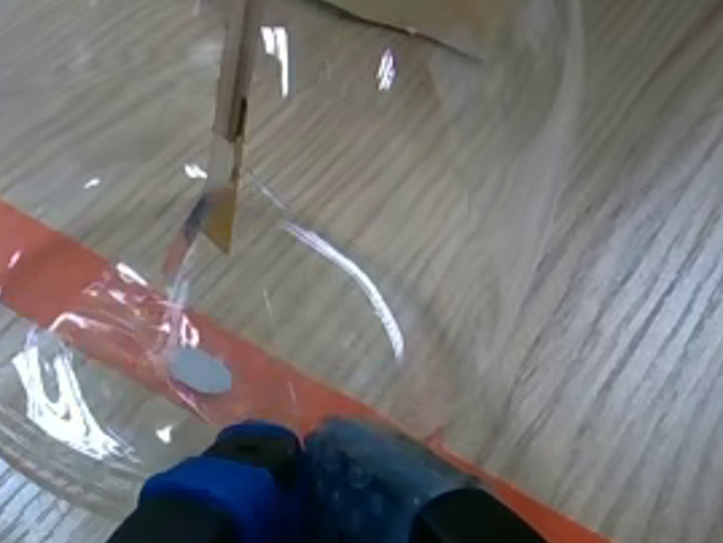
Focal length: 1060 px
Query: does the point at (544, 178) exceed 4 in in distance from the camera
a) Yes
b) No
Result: a)
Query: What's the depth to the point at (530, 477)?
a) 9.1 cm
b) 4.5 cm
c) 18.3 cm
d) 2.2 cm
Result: c)
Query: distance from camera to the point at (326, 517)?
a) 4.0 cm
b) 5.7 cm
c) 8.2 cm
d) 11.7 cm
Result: d)
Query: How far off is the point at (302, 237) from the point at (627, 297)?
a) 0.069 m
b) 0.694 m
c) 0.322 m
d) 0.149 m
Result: a)
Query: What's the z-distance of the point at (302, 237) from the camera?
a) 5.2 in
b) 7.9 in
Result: b)
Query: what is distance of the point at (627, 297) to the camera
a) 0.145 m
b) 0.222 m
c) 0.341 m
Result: b)
